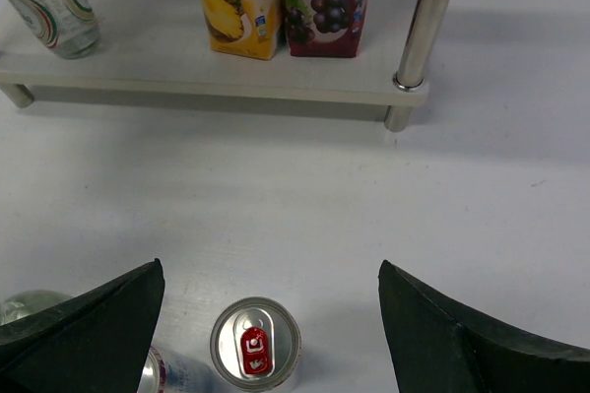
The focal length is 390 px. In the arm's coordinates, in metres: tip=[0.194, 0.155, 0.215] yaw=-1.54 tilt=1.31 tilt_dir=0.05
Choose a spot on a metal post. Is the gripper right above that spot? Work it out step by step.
Metal post: pixel (407, 84)
Spot straight below the gripper: (286, 316)
Offset right in the image ~ 0.110 m
Offset up in the image ~ 0.234 m
Image right, in the arm's axes = (cos(yaw), sin(yaw)) = (cos(-1.54), sin(-1.54)) = (0.031, -1.000)
Image up, in the arm's axes = (-sin(yaw), cos(yaw)) = (1.000, 0.031)
Move = offset right * image right + offset up * image up = 0.110 * (0.031, -1.000) + 0.234 * (1.000, 0.031) = (0.237, -0.103) m
Target = tip + move = (0.194, 0.155) + (0.237, -0.103) = (0.431, 0.052) m
Distance to move = sqrt(0.237**2 + (-0.103)**2) = 0.258 m
Lined up (within 0.02 m)? 0.258 >= 0.02, so no
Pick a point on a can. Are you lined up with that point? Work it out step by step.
Can: pixel (256, 335)
Spot straight below the gripper: (286, 316)
Offset right in the image ~ -0.016 m
Offset up in the image ~ -0.011 m
Image right, in the arm's axes = (cos(yaw), sin(yaw)) = (cos(-1.54), sin(-1.54)) = (0.031, -1.000)
Image up, in the arm's axes = (-sin(yaw), cos(yaw)) = (1.000, 0.031)
Move = offset right * image right + offset up * image up = -0.016 * (0.031, -1.000) + (-0.011) * (1.000, 0.031) = (-0.011, 0.016) m
Target = tip + move = (0.194, 0.155) + (-0.011, 0.016) = (0.183, 0.171) m
Distance to move = sqrt((-0.011)**2 + 0.016**2) = 0.019 m
Lined up (within 0.02 m)? 0.019 < 0.02, so yes
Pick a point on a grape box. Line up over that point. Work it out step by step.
Grape box: pixel (324, 20)
Spot straight below the gripper: (286, 316)
Offset right in the image ~ 0.032 m
Offset up in the image ~ 0.273 m
Image right, in the arm's axes = (cos(yaw), sin(yaw)) = (cos(-1.54), sin(-1.54)) = (0.031, -1.000)
Image up, in the arm's axes = (-sin(yaw), cos(yaw)) = (1.000, 0.031)
Move = offset right * image right + offset up * image up = 0.032 * (0.031, -1.000) + 0.273 * (1.000, 0.031) = (0.274, -0.024) m
Target = tip + move = (0.194, 0.155) + (0.274, -0.024) = (0.468, 0.131) m
Distance to move = sqrt(0.274**2 + (-0.024)**2) = 0.275 m
Lined up already (within 0.02 m)? 0.275 >= 0.02, so no
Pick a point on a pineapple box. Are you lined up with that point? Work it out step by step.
Pineapple box: pixel (242, 20)
Spot straight below the gripper: (286, 316)
Offset right in the image ~ -0.043 m
Offset up in the image ~ 0.276 m
Image right, in the arm's axes = (cos(yaw), sin(yaw)) = (cos(-1.54), sin(-1.54)) = (0.031, -1.000)
Image up, in the arm's axes = (-sin(yaw), cos(yaw)) = (1.000, 0.031)
Move = offset right * image right + offset up * image up = -0.043 * (0.031, -1.000) + 0.276 * (1.000, 0.031) = (0.275, 0.052) m
Target = tip + move = (0.194, 0.155) + (0.275, 0.052) = (0.469, 0.207) m
Distance to move = sqrt(0.275**2 + 0.052**2) = 0.280 m
Lined up (within 0.02 m)? 0.280 >= 0.02, so no
